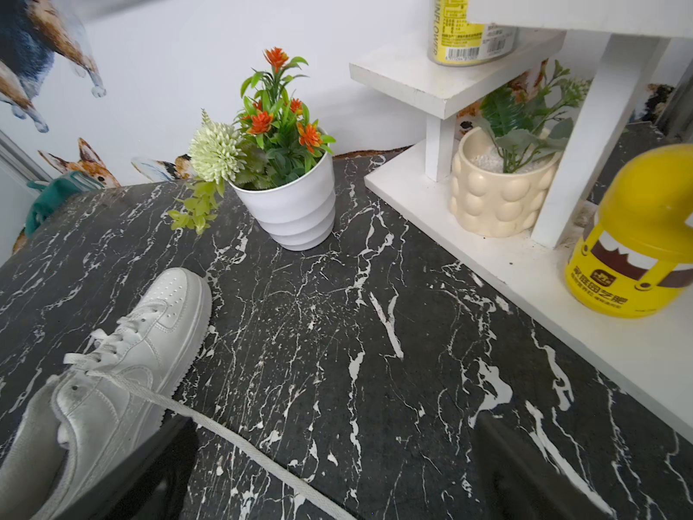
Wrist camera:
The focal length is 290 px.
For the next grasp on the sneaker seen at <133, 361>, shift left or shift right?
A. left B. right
A
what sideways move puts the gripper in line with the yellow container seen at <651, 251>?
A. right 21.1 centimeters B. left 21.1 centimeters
A
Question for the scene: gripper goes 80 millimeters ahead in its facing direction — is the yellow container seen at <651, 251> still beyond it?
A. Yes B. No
A
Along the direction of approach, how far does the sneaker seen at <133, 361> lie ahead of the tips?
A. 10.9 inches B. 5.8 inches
B
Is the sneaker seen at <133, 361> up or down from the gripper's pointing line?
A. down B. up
A
